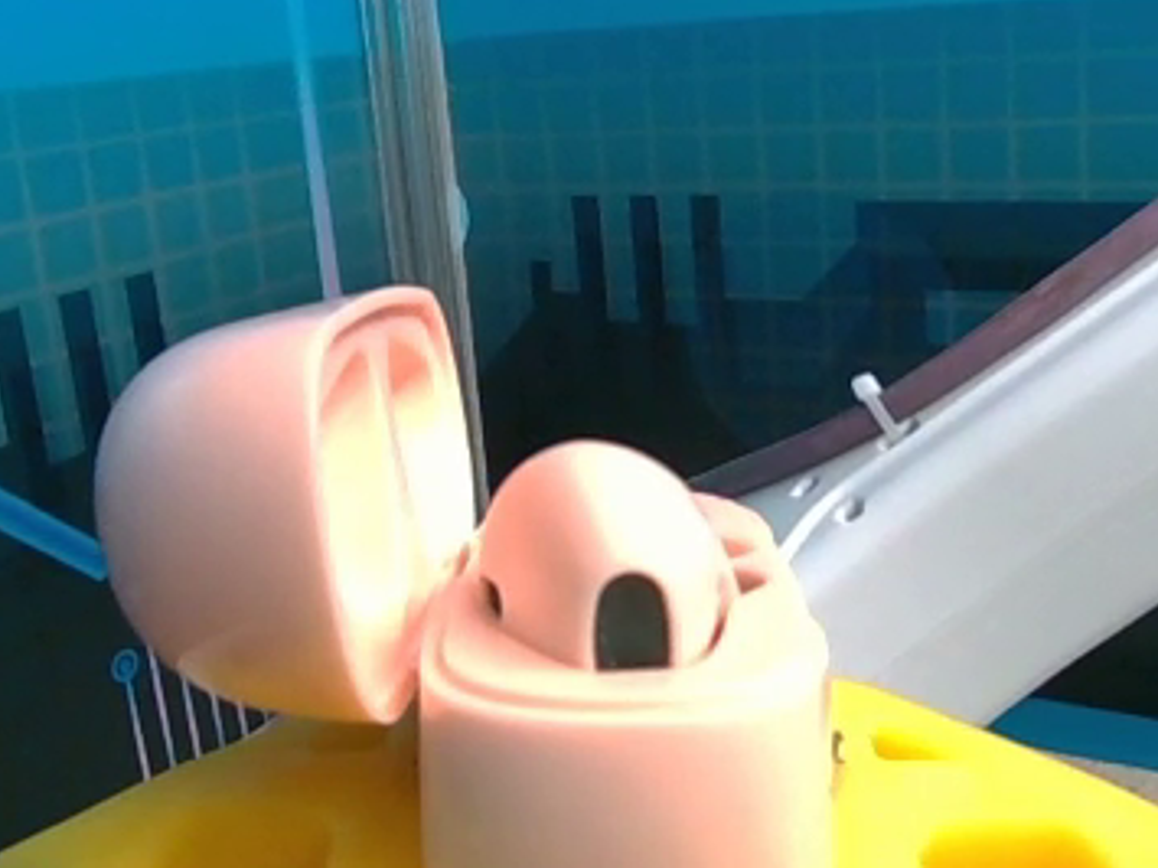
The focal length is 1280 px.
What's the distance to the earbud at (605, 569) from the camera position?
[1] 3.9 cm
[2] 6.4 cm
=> 2
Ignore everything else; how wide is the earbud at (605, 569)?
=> 1.3 cm
